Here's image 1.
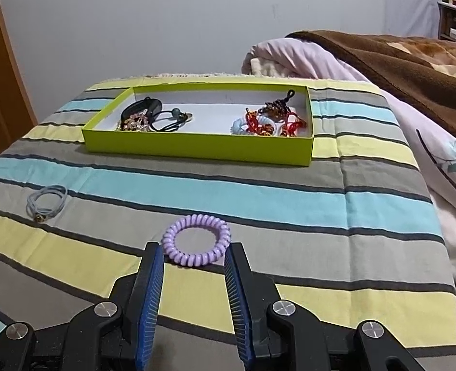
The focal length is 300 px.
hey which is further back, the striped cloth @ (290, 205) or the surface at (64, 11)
Between the surface at (64, 11) and the striped cloth @ (290, 205), the one that lies farther from the camera is the surface at (64, 11).
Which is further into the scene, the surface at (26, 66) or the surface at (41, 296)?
Between the surface at (26, 66) and the surface at (41, 296), the one lying at greater depth is the surface at (26, 66).
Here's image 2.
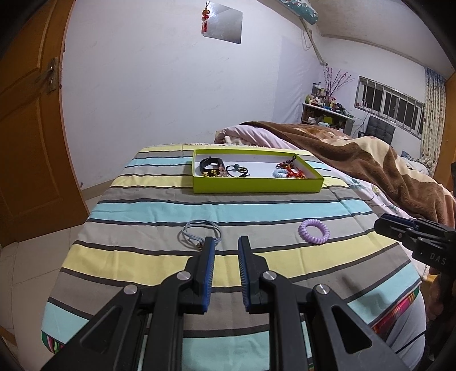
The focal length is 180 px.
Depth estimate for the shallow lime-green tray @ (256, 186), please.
The camera sees the shallow lime-green tray @ (256, 186) at a depth of 32.2 centimetres.
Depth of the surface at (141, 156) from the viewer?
From the lens, the surface at (141, 156) is about 44.9 centimetres away.
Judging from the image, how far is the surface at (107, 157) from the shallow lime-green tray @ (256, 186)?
Going straight from the surface at (107, 157) to the shallow lime-green tray @ (256, 186) covers 121.9 centimetres.
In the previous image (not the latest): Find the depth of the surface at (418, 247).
From where the picture was taken, the surface at (418, 247) is about 21.0 centimetres away.
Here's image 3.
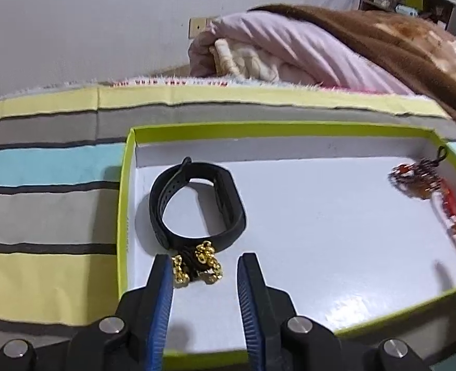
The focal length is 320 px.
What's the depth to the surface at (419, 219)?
The surface at (419, 219) sits 22.0 centimetres from the camera.
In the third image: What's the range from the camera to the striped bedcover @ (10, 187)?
The distance between the lens and the striped bedcover @ (10, 187) is 19.5 centimetres.
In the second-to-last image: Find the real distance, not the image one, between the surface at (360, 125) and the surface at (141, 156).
The direct distance between the surface at (360, 125) and the surface at (141, 156) works out to 271.9 centimetres.
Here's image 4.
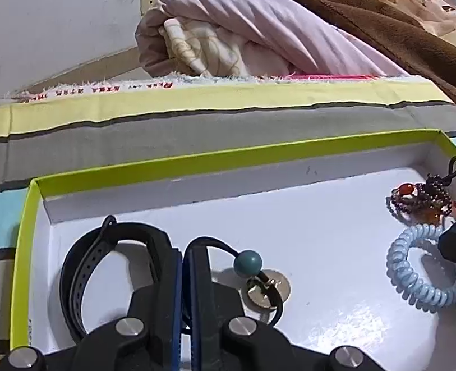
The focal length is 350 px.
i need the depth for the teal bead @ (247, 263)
From the look of it, the teal bead @ (247, 263) is 15.7 centimetres from the camera.
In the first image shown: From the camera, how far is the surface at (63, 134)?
Measured from the camera, the surface at (63, 134) is 40.8 centimetres away.
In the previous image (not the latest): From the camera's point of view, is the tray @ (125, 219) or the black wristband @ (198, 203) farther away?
Out of the black wristband @ (198, 203) and the tray @ (125, 219), the one further from the camera is the black wristband.
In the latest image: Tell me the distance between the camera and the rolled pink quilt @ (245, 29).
The distance between the lens and the rolled pink quilt @ (245, 29) is 48.2 centimetres.
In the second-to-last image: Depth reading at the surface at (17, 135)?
From the lens, the surface at (17, 135) is about 23.9 centimetres away.
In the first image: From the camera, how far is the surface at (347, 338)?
From the look of it, the surface at (347, 338) is 7.3 centimetres from the camera.
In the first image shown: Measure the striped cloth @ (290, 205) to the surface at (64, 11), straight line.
The segment joining the striped cloth @ (290, 205) and the surface at (64, 11) has a length of 134.8 centimetres.
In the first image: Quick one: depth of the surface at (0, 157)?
The distance from the camera to the surface at (0, 157) is 36.9 centimetres.
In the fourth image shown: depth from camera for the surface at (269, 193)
The camera is separated from the surface at (269, 193) by 20.6 centimetres.
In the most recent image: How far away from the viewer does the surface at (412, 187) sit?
The distance between the lens and the surface at (412, 187) is 20.9 centimetres.
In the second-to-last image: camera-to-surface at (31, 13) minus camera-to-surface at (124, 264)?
The depth of the surface at (31, 13) minus the depth of the surface at (124, 264) comes out to 65.5 centimetres.
